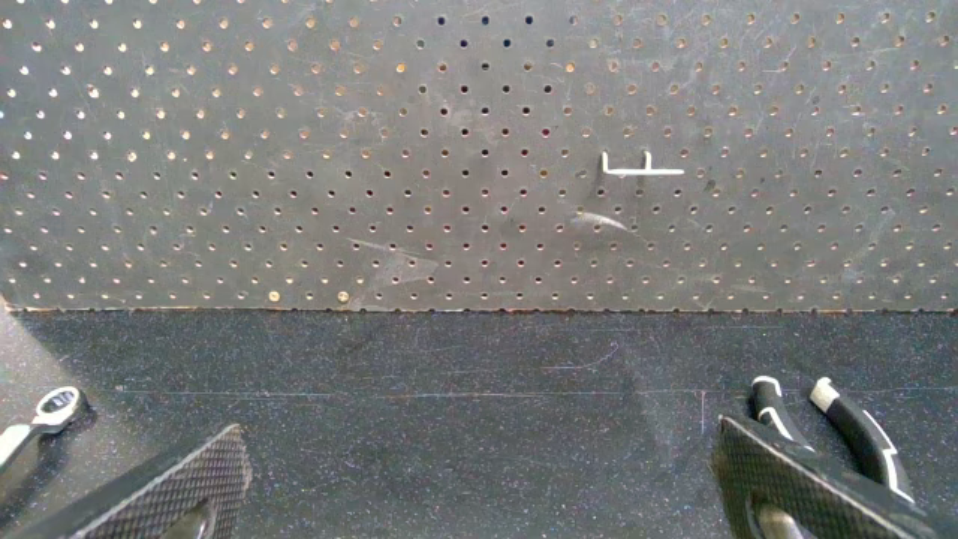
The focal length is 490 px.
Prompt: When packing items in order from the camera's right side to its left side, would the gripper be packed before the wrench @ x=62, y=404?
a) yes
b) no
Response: a

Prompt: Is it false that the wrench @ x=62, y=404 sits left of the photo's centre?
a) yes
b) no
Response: b

